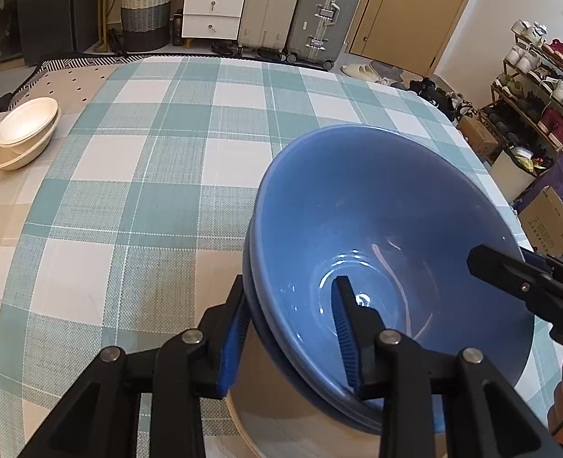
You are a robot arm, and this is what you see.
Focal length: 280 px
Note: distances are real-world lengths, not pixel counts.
The estimated distance from point (413, 116) to point (131, 177) is 60.0cm.
Seen from the camera, point (504, 165) lies at a depth of 125.4cm.
The range from the camera to point (164, 83) is 43.4cm.
In this image, the depth of point (287, 247) is roughly 16.5cm.
From the viewpoint of this photo, point (131, 177) is 30.0cm away.
Of point (283, 144) and point (473, 76), nearest the camera position is point (283, 144).
Measured in 3D, the distance from point (287, 247) to point (504, 165) is 176.7cm.
